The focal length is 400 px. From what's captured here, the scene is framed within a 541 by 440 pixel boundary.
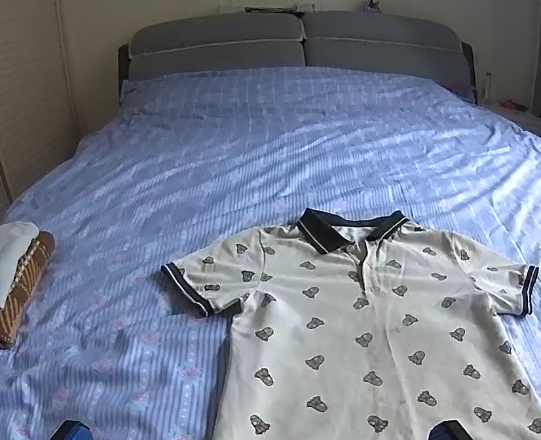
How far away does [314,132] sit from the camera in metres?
1.095

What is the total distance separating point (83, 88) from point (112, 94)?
205mm

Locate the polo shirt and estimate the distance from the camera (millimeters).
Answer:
[370, 362], 425 millimeters

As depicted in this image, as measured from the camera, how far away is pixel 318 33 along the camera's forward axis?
1.967 m

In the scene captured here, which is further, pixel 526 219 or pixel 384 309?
pixel 526 219

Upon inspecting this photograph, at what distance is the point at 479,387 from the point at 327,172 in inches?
22.28

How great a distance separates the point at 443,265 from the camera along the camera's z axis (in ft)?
1.831

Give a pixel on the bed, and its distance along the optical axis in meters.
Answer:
(397, 159), 0.945 meters

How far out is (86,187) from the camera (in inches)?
34.59

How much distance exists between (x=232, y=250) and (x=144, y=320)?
172mm

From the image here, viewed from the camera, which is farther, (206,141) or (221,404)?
(206,141)

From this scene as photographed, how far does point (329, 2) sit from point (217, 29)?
2.241ft

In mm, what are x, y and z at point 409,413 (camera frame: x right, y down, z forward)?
(147, 193, 363)

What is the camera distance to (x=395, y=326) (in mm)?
465

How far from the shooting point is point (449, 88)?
1.937 metres

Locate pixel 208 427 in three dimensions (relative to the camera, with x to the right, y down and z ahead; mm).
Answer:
(-61, 201, 354)

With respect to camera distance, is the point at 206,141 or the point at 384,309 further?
the point at 206,141

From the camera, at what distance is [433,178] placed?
0.827 metres

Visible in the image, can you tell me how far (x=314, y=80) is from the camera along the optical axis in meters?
1.683
